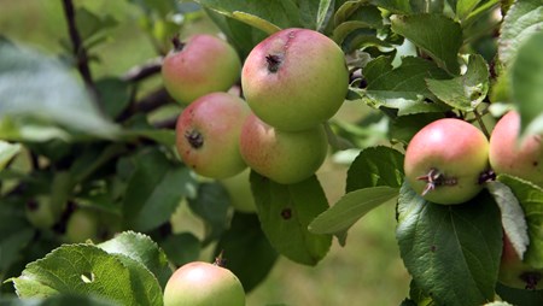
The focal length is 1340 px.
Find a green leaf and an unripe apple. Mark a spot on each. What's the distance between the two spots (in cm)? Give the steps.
Green leaf: at (291, 217), depth ~ 77.2 cm
Unripe apple: at (295, 78), depth ~ 66.6 cm
Offset across the image ~ 7.4 cm
Depth offset = 77.2 - 66.6 = 10.6 cm
Distance = sqrt(offset across the image**2 + depth offset**2) = sqrt(7.4**2 + 10.6**2) = 12.9 cm
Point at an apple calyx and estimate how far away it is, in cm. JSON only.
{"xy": [436, 180], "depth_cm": 62.6}
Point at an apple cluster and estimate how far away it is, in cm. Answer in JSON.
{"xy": [266, 110], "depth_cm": 67.5}
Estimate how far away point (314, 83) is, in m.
0.668
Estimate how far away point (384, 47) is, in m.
0.731
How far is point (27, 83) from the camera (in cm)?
47.7
